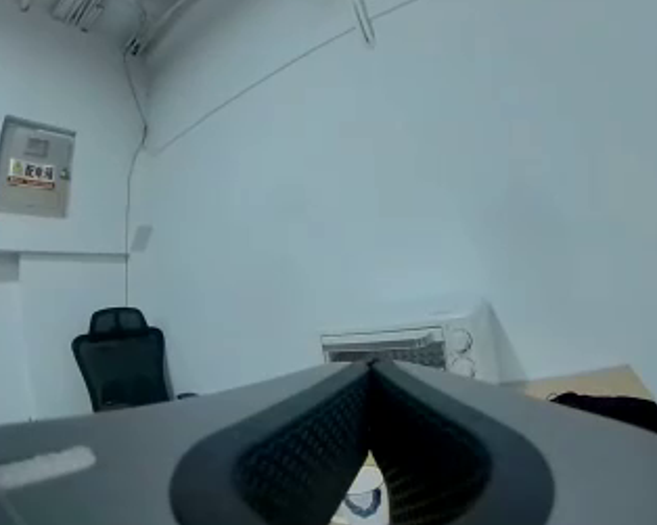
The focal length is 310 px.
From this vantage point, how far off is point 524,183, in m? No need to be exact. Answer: 0.80m
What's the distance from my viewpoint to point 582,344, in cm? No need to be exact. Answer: 72cm
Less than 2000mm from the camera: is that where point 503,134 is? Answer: yes
